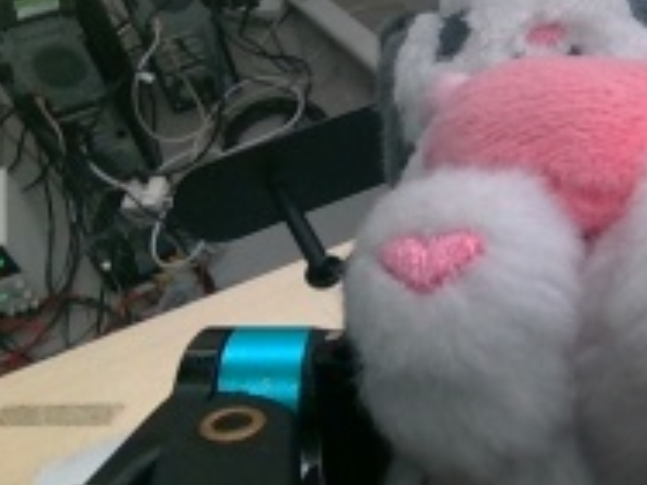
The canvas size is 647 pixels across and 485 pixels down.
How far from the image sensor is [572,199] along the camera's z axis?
67mm

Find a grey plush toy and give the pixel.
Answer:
(589, 278)

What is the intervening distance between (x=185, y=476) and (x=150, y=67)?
1.572 m

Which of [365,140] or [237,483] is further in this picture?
[365,140]

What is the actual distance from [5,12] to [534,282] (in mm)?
1459

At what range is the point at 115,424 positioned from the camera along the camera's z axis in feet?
1.335

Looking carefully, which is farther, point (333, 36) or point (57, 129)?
point (333, 36)

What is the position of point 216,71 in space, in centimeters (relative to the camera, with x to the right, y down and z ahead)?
(-21.0, -35.4, 163.2)

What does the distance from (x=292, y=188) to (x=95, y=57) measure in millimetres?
1303

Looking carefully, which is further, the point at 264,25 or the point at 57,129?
the point at 264,25

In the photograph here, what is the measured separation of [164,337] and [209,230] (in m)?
0.254

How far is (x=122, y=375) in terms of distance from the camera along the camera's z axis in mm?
429

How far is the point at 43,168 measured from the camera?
1.567m

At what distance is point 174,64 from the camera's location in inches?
63.20

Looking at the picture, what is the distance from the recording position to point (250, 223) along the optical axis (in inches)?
7.92

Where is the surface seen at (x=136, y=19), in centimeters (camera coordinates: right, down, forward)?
(-34.4, -42.6, 153.7)

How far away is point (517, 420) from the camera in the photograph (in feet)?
0.208

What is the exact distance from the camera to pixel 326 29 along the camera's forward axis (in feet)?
5.528
